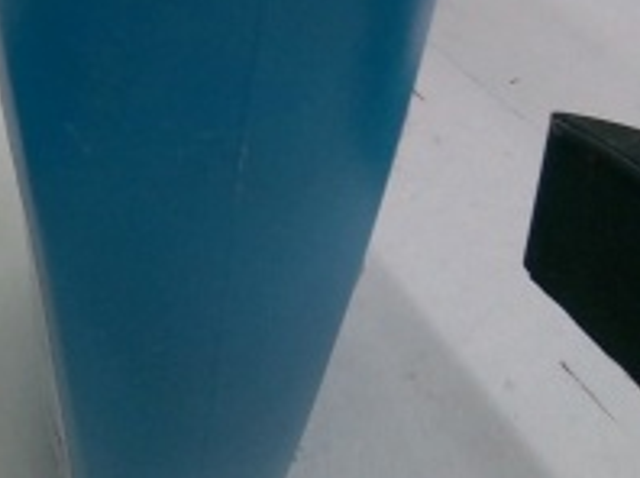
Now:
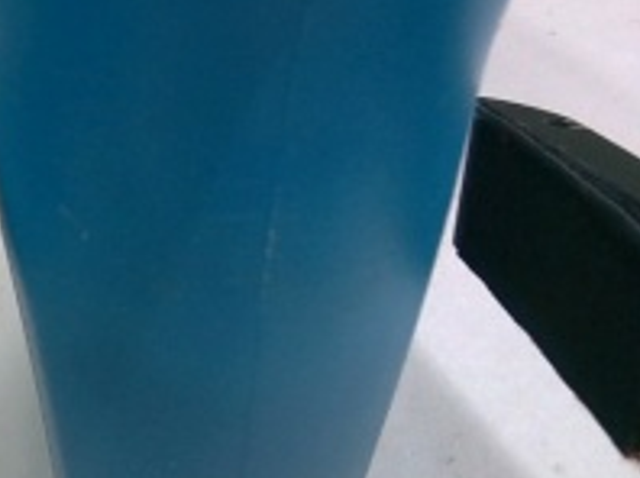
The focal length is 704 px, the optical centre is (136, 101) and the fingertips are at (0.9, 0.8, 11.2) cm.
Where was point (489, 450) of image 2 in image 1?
[448, 368]
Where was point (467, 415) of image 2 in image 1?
[431, 337]
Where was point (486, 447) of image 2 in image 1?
[446, 365]
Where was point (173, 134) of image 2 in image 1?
[164, 71]
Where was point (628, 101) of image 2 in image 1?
[607, 52]
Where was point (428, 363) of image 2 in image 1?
[399, 290]
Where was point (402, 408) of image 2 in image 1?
[373, 329]
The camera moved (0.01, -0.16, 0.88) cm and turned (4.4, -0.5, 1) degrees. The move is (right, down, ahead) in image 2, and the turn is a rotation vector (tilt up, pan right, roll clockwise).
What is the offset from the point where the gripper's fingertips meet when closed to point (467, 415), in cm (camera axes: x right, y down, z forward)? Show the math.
Match in image 1: (431, 337)
Lens distortion: small
With the camera's turn undone = (431, 337) rotated by (-4.4, 0.5, -1) degrees = (452, 394)
Disparity in y = 394 - 415 = -21 px
Pixels from centre = 394 - 101 = 293 px
Depth = (focal length · move down - pixels from centre · move ahead) / disparity = (704 · (-0.16) - 293 · 0.88) / (-21) = (-112.64 - 257.84) / (-21) = -370.48 / (-21) = 17.6 cm
Right of the camera = (x - centre x) · depth / focal length = (467 - 136) · 17.6 / 704 = 8.3 cm
Down from the camera = (y - centre y) · depth / focal length = (415 - 101) · 17.6 / 704 = 7.9 cm
From the fingertips = (right, down, depth) - fingertips = (8.3, 7.9, 17.6) - (0.9, 0.8, 11.2) = (7.4, 7.1, 6.4) cm
Would the fingertips close on that exact spot? no
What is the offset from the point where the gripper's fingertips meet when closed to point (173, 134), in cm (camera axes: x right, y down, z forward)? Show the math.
Match in image 1: (164, 71)
Lens distortion: small
With the camera's turn undone = (164, 71) rotated by (-4.4, 0.5, -1) degrees = (170, 125)
Disparity in y = 125 - 134 = -9 px, too small to triangulate
Depth ≈ 5.6 cm
Right of the camera = (x - centre x) · depth / focal length = (173 - 136) · 5.6 / 704 = 0.3 cm
Down from the camera = (y - centre y) · depth / focal length = (134 - 101) · 5.6 / 704 = 0.3 cm
From the fingertips = (right, down, depth) - fingertips = (0.3, 0.3, 5.6) - (0.9, 0.8, 11.2) = (-0.6, -0.5, -5.6) cm
Would the fingertips close on that exact spot? no
